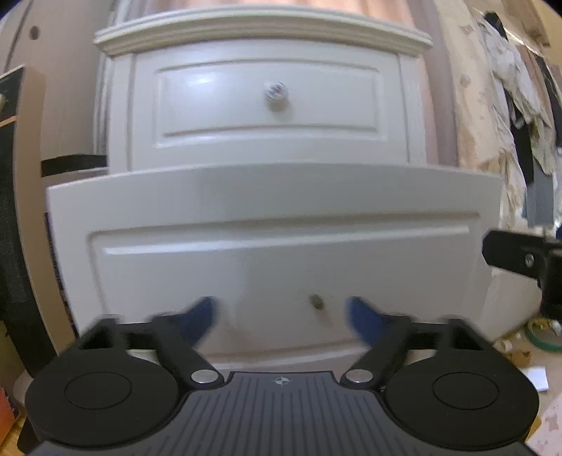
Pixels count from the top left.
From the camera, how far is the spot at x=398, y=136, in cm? About 33.9 cm.
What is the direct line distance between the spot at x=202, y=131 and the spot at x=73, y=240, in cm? About 21.6 cm.
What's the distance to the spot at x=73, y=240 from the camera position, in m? About 0.147 m.
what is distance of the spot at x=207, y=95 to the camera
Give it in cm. About 29.5 cm.
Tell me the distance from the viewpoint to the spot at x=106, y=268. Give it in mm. About 156 mm.
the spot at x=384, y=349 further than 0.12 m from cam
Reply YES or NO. NO.
